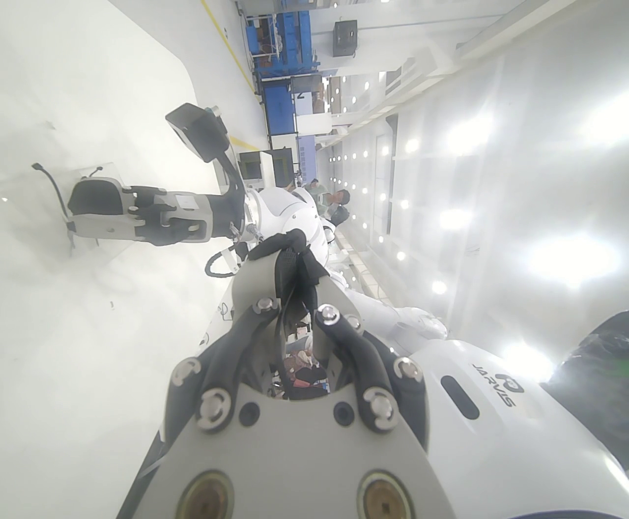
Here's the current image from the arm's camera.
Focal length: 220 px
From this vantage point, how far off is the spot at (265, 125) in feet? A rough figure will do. 19 feet.
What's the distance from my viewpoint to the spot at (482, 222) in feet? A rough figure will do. 13 feet.
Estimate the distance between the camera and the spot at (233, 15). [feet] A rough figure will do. 13 feet.
